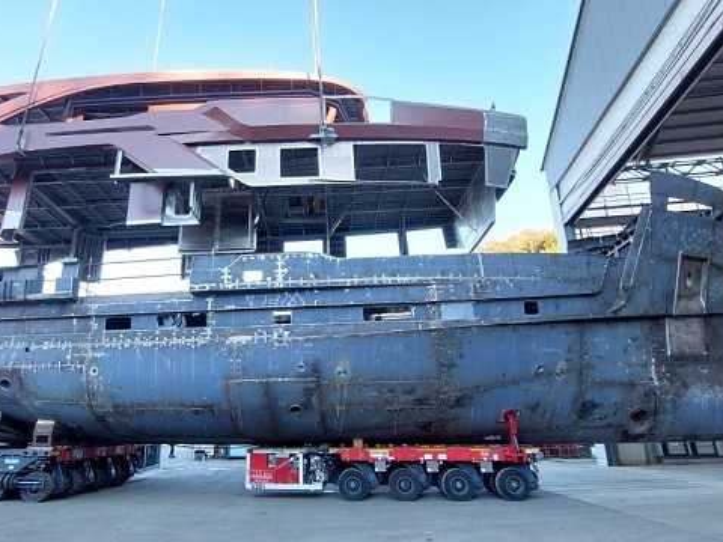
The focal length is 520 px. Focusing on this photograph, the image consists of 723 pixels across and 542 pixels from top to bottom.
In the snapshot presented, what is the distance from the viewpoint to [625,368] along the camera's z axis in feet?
34.2

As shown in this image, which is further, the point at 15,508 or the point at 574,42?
the point at 574,42

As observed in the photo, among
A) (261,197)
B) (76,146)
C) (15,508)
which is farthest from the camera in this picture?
(261,197)

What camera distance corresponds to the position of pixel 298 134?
11.3 meters

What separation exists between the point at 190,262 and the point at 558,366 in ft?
26.6

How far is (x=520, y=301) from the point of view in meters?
10.5

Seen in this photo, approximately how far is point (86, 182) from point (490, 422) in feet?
36.1

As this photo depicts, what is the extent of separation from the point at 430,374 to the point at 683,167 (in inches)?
652

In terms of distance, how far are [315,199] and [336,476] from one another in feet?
22.5

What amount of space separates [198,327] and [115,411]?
254cm

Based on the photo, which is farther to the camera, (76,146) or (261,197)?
(261,197)

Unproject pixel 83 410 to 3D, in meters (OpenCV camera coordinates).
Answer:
(-5.94, 2.98, 10.29)

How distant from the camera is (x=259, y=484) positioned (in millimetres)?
10420

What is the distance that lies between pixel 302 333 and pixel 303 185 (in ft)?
12.1

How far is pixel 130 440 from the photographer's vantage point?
37.7ft

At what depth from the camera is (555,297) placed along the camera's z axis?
1049 cm

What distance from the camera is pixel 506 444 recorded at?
35.5 feet

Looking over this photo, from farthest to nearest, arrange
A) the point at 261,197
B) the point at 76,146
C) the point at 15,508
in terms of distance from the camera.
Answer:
the point at 261,197, the point at 76,146, the point at 15,508

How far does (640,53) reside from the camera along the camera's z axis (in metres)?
14.4

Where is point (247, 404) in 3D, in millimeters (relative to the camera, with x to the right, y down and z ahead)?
(-2290, 2646, 10074)

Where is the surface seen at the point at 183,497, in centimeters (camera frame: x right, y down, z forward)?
(-378, 478, 1048)

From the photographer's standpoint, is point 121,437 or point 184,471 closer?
point 121,437

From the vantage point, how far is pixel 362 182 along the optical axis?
11.1 metres
